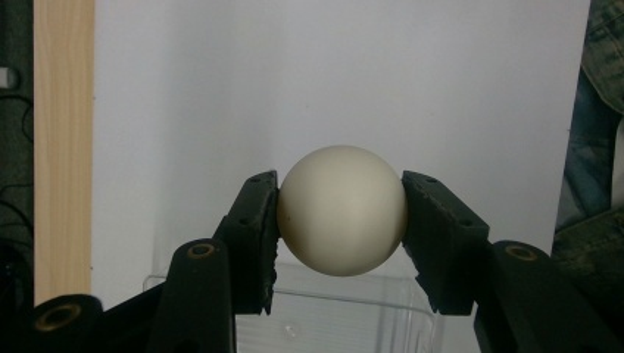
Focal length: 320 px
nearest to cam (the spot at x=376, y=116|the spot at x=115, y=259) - the spot at x=376, y=116
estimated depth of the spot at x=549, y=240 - 0.320 m
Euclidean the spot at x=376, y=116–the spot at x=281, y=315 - 0.243 m
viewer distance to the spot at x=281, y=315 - 0.361 m
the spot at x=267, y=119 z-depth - 0.342 m
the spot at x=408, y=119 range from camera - 0.325 m
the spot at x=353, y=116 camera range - 0.331 m
